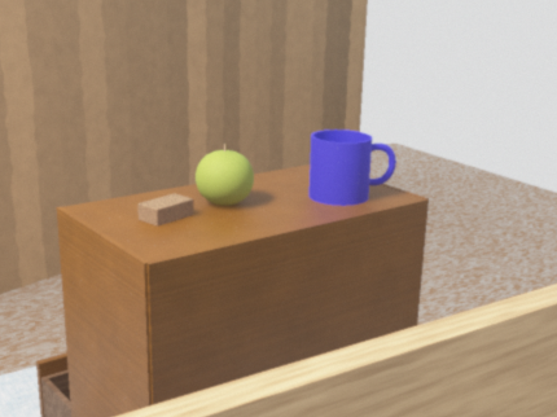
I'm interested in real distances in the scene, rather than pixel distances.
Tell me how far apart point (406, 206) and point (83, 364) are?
475 millimetres

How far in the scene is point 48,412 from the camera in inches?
48.46

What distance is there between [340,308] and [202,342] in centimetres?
21.2

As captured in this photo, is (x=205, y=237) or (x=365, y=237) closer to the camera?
(x=205, y=237)

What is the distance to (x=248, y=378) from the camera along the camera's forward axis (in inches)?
14.93

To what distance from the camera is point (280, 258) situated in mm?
956

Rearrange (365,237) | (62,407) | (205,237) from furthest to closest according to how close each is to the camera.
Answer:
1. (62,407)
2. (365,237)
3. (205,237)

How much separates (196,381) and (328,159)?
0.333 m

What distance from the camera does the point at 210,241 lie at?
915 mm

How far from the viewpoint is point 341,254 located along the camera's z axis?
101.8cm

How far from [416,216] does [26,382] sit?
79.1 cm

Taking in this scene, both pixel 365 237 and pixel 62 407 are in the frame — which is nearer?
pixel 365 237

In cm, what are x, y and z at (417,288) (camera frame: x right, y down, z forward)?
(19.8, 11.4, 113.1)

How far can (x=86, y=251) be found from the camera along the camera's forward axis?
967mm

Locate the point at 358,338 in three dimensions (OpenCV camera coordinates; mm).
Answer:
(109, 177, 1081)

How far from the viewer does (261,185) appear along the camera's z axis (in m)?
1.140

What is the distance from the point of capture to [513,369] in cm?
46.6

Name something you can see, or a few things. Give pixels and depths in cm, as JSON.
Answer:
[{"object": "box", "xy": [166, 209], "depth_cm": 96.5}, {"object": "mug", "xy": [345, 166], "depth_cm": 104.3}]
